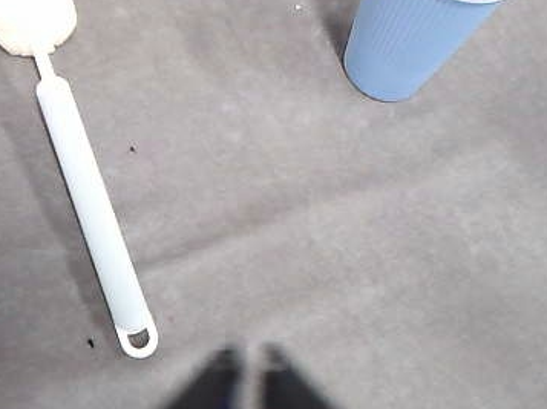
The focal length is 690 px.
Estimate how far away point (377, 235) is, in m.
0.42
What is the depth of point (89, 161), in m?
0.38
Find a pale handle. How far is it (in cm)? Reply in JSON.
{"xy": [78, 167], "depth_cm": 37.6}
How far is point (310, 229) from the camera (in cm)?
41.4
